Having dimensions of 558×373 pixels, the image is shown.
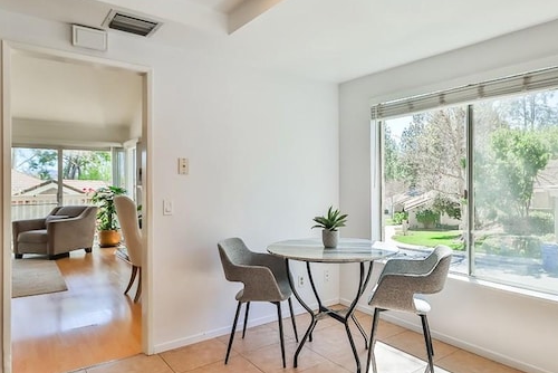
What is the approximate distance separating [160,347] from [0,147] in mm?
1682

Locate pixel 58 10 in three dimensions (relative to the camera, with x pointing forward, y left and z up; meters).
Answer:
(2.32, 1.29, 1.03)

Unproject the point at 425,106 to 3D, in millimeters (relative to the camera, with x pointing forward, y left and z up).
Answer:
(3102, -1215, 658)

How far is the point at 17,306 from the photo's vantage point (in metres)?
3.92

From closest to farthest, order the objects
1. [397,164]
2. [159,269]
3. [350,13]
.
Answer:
[350,13] → [159,269] → [397,164]

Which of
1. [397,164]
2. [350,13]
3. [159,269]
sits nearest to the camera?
[350,13]

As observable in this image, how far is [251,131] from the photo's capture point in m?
3.32

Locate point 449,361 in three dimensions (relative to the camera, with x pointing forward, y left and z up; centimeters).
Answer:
(259, -120, -124)

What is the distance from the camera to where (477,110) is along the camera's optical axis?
285 centimetres

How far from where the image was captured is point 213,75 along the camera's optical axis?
3.10 meters

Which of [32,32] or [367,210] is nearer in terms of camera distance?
[32,32]

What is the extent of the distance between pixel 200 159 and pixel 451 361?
238 cm

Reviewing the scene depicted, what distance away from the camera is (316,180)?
3765 millimetres

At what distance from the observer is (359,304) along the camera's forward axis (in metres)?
3.68

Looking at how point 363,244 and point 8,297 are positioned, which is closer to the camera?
point 8,297

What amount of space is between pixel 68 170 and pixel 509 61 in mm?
7813

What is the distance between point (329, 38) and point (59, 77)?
410cm

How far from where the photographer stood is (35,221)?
6603 mm

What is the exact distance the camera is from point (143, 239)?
285 cm

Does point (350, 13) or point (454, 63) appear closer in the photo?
point (350, 13)

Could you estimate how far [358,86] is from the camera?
373cm

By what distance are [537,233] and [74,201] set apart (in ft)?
26.3

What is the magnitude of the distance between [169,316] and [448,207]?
2.36m
